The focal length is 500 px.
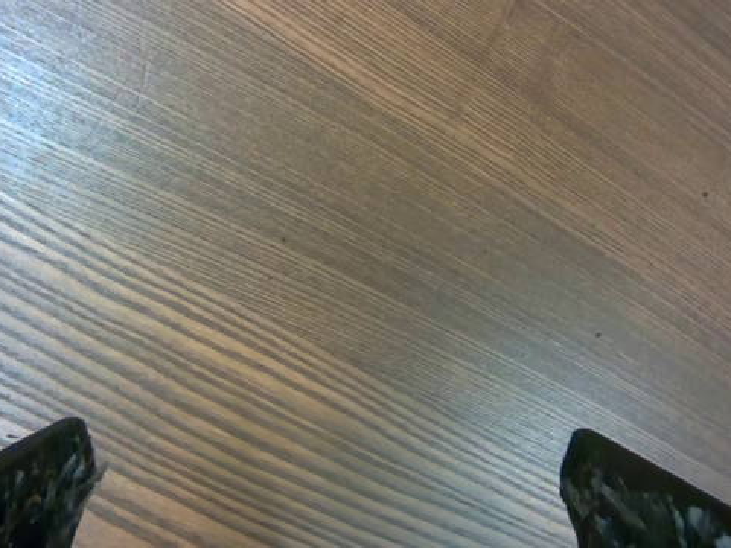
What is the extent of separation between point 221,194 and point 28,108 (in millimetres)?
87

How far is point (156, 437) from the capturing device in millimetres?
215

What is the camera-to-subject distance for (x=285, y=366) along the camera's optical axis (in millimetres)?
234

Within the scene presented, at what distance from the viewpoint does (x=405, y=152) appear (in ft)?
0.831

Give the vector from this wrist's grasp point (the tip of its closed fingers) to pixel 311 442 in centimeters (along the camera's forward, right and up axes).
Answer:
(14.3, -1.9, -4.8)

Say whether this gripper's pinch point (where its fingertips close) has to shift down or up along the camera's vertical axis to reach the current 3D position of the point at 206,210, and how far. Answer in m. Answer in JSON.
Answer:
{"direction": "up", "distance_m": 0.063}

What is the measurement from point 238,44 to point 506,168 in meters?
0.151

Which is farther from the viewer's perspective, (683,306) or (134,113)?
(683,306)

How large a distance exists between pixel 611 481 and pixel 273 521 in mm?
191

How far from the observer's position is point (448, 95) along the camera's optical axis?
0.261m

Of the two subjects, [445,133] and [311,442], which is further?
[445,133]

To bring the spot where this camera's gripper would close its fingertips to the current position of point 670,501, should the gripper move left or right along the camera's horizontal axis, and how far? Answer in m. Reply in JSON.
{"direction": "right", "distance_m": 0.049}

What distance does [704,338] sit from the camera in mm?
316

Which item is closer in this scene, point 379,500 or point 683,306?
point 379,500

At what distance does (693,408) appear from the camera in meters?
0.313

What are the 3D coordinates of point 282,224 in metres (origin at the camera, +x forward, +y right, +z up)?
(0.233, -0.040, 0.023)

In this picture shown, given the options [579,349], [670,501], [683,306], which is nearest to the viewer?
[670,501]

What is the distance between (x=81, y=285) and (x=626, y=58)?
1.048 ft

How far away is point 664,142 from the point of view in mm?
307

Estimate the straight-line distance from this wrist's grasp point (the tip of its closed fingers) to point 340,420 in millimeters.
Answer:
153

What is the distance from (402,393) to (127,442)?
0.132 meters

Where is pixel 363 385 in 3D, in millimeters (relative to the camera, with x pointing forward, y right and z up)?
(246, -1, -56)

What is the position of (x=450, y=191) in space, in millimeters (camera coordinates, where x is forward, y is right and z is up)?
(261, 44, 43)

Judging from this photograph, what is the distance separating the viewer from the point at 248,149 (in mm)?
228

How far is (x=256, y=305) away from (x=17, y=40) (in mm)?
152

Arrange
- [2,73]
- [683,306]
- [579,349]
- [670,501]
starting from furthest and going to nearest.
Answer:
[683,306]
[579,349]
[2,73]
[670,501]

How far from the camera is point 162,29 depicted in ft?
0.710
